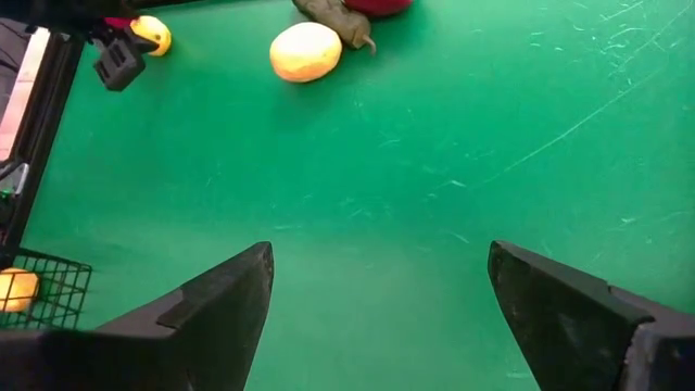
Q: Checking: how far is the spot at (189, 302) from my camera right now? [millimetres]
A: ~67 mm
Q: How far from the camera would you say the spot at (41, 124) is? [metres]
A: ~0.588 m
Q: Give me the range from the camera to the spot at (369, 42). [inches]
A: ~14.9 in
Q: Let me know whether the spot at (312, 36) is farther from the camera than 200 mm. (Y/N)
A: Y
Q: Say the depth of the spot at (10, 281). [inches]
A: ~18.8 in
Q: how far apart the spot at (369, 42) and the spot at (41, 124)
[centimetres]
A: ~58.5 cm
